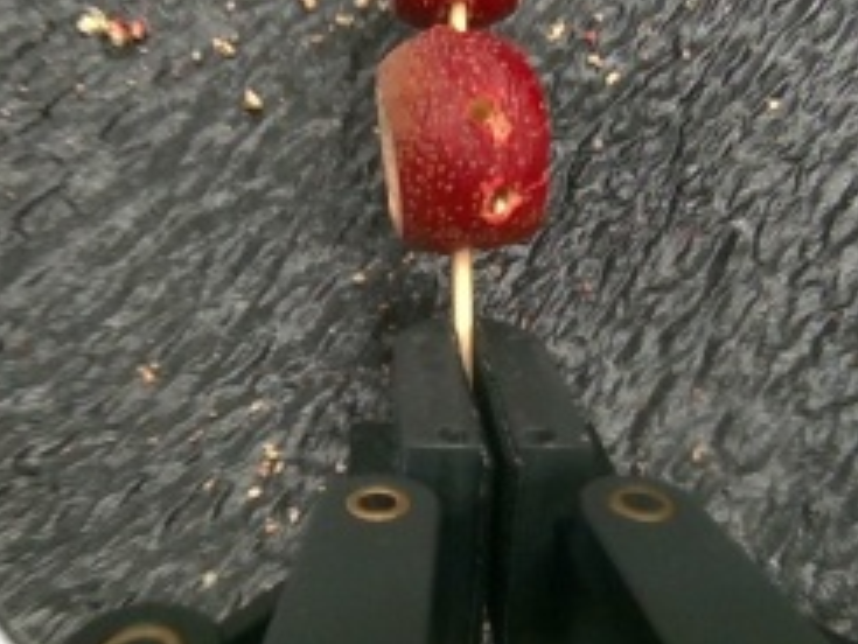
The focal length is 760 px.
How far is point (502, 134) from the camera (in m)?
0.090
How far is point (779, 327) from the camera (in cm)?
14.0
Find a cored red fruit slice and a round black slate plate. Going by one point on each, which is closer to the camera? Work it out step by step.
Cored red fruit slice: at (460, 103), depth ≈ 9.1 cm
Round black slate plate: at (793, 278), depth ≈ 14.4 cm
Depths: 9.1 < 14.4
Closer to the camera: cored red fruit slice
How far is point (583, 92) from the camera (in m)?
0.162
